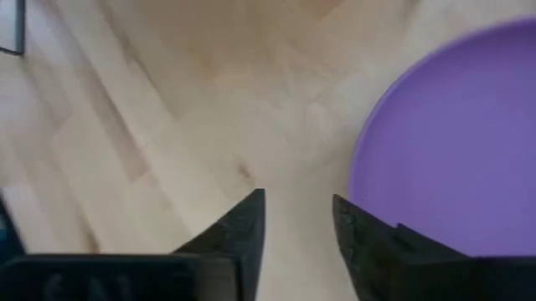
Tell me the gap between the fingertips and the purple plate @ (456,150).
0.122 m
